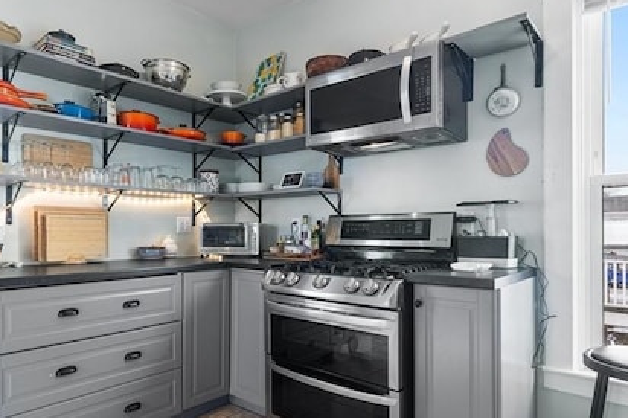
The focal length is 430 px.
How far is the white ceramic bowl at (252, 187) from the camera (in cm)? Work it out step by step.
Edge pixels: (237, 187), (271, 185)
Real size ≈ 23.7 cm
Size in pixels = √((271 - 237)² + (187 - 185)²) = 34 px
Depth = focal length × real size / size in pixels = 430 × 23.7 / 34 = 299.7 cm
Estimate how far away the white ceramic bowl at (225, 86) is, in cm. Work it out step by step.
Edge pixels: (210, 85), (240, 85)
Real size ≈ 21.4 cm
Size in pixels = 240 - 210 = 30 px
Depth = focal length × real size / size in pixels = 430 × 21.4 / 30 = 306.7 cm
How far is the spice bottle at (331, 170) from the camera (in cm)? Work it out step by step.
Edge pixels: (331, 155), (331, 188)
Real size ≈ 21.9 cm
Size in pixels = 188 - 155 = 33 px
Depth = focal length × real size / size in pixels = 430 × 21.9 / 33 = 285.4 cm
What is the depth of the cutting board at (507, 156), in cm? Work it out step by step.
Edge pixels: (492, 136), (522, 173)
Real size ≈ 24.0 cm
Size in pixels = √((522 - 492)² + (173 - 136)²) = 48 px
Depth = focal length × real size / size in pixels = 430 × 24.0 / 48 = 215.0 cm
